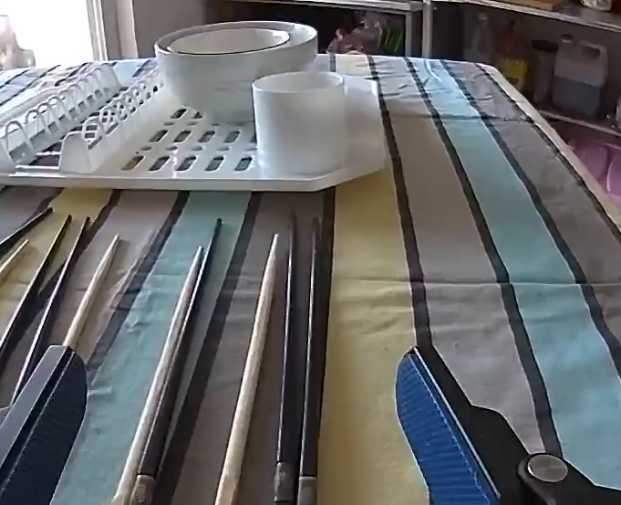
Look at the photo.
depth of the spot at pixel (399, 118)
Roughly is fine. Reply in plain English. I'd say 21 in.
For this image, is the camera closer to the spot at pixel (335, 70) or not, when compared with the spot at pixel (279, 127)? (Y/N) N
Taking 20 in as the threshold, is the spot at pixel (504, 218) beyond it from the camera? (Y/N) N
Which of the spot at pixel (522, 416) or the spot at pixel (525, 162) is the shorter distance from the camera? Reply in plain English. The spot at pixel (522, 416) sits closer.
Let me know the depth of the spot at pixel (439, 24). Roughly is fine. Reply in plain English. Roughly 56 in.
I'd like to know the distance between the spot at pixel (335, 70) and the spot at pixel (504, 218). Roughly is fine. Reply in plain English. Around 15 in.
